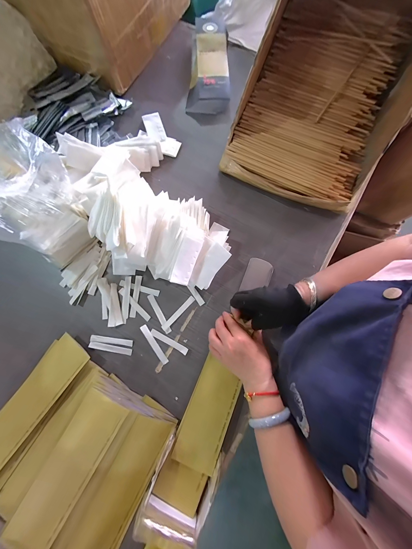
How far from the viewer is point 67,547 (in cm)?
34.2

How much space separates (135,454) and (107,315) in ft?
0.86

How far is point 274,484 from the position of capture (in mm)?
277

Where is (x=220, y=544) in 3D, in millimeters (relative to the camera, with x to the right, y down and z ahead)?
(76, 1400, 1053)

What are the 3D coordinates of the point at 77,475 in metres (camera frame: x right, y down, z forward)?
(-0.216, 0.338, 0.342)

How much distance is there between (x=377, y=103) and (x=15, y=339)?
1.00m

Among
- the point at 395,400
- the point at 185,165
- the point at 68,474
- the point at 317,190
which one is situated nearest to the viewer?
the point at 395,400

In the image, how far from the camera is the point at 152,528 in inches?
12.52

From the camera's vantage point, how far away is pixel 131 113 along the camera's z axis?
54.8cm

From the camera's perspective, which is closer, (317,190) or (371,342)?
(371,342)

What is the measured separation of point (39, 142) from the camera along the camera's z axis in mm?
353

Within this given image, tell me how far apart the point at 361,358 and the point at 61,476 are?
485mm

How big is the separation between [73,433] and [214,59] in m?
0.89

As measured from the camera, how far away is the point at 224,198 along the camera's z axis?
498 millimetres

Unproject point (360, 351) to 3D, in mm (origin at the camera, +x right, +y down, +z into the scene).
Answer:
(166, 82, 218)

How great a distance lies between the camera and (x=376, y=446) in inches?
6.83

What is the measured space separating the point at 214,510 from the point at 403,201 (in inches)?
65.25

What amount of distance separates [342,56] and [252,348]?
2.188 ft

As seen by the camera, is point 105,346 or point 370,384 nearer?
point 370,384

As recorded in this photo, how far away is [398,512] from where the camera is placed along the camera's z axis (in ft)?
0.50

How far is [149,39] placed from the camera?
53.6 centimetres

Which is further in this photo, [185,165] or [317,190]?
[185,165]

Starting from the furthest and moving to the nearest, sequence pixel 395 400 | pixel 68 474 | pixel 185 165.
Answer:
1. pixel 185 165
2. pixel 68 474
3. pixel 395 400
